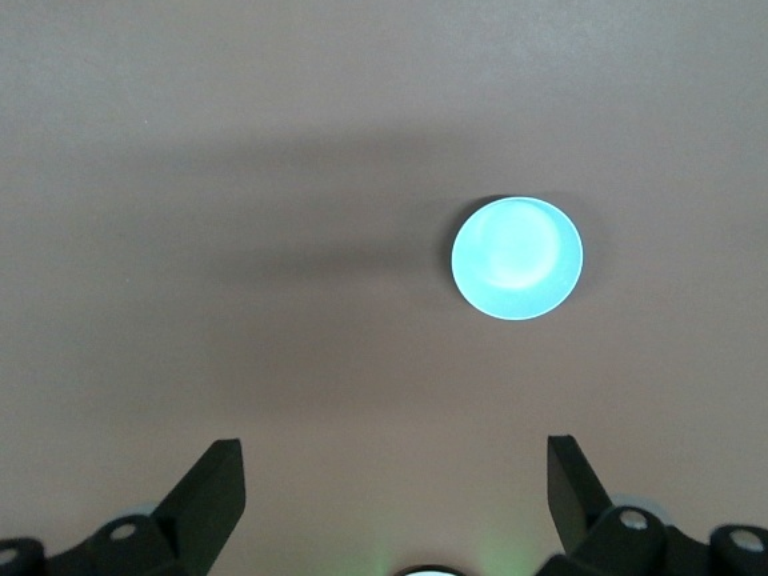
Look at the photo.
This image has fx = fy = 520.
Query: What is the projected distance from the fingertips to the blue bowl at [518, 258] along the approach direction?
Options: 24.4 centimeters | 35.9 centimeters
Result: 35.9 centimeters
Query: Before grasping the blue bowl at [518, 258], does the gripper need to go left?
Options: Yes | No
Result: No
